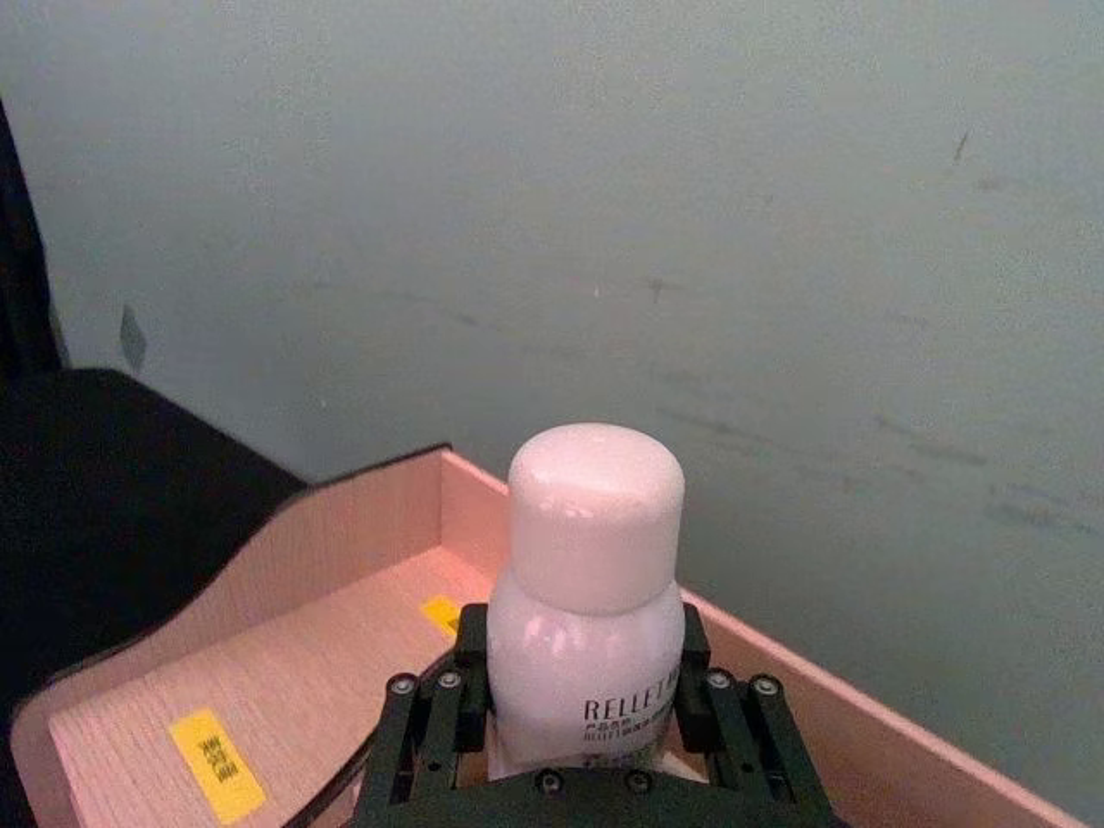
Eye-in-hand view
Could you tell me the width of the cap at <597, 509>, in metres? Approximately 0.031 metres.
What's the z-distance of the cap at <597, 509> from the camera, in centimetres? Approximately 11.6 centimetres.
